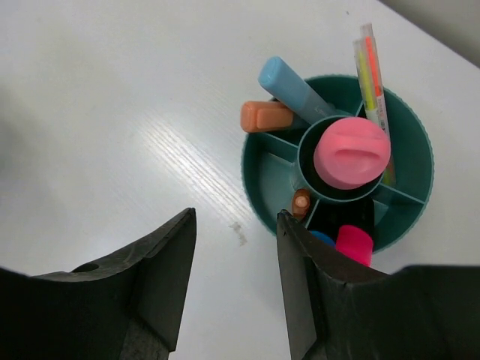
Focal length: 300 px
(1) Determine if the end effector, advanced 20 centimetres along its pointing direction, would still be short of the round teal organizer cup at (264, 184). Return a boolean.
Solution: false
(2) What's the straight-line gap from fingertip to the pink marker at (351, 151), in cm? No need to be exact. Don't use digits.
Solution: eight centimetres
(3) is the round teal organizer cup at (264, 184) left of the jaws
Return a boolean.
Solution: false
